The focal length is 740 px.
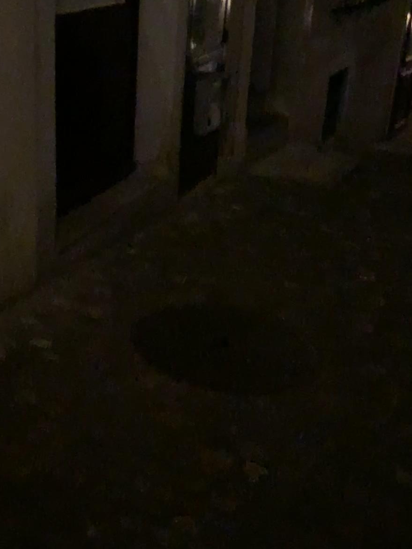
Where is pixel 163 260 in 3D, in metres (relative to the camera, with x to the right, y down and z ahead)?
(-0.20, -0.07, 3.52)

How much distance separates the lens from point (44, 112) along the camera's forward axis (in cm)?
281

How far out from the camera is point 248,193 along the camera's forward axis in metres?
4.82

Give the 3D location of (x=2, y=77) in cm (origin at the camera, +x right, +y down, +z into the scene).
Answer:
(-69, -67, 249)

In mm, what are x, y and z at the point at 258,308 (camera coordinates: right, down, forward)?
(224, 146, 3168)

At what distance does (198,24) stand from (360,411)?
2637 mm

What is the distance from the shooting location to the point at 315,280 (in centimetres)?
354

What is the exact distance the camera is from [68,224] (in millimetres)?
3460

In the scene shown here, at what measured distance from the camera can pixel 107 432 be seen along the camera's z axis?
219 cm

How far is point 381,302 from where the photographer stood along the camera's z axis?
11.1 ft

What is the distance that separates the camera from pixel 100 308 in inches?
116

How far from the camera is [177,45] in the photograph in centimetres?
378

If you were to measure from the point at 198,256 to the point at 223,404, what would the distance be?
1318mm

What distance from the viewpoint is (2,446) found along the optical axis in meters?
2.06
